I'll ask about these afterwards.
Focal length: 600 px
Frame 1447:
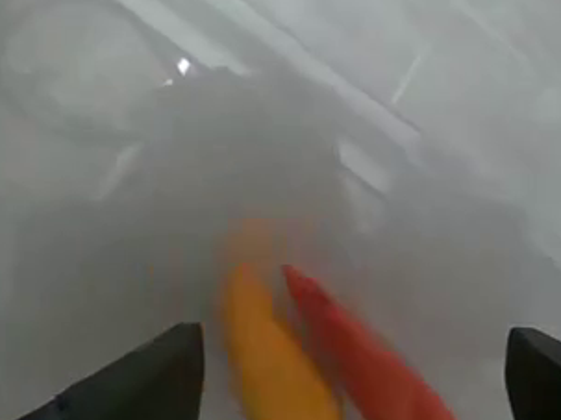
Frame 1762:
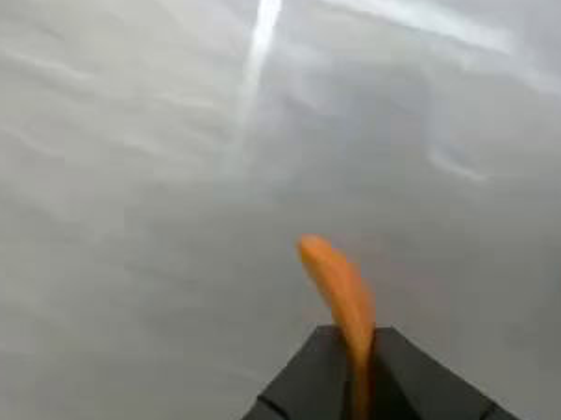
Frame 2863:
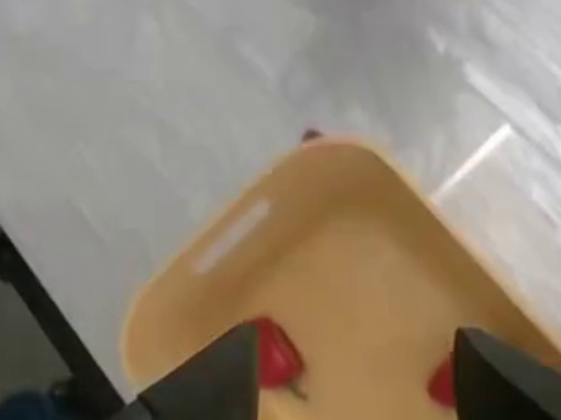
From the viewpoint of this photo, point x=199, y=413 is 2.7 inches away.
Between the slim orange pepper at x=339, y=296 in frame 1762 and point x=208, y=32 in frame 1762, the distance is 2.5 inches.
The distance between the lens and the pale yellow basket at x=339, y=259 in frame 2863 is 12.4 inches.
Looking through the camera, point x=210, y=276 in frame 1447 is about 5.0 inches away.
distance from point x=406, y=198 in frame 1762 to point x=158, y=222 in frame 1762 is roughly 2.2 inches
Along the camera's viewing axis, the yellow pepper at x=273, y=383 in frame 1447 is 4.4 inches out.
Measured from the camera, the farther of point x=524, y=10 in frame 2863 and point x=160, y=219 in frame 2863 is point x=160, y=219 in frame 2863.
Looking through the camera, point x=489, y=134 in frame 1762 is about 5.0 inches away.
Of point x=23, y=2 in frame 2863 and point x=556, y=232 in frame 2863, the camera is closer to point x=556, y=232 in frame 2863.
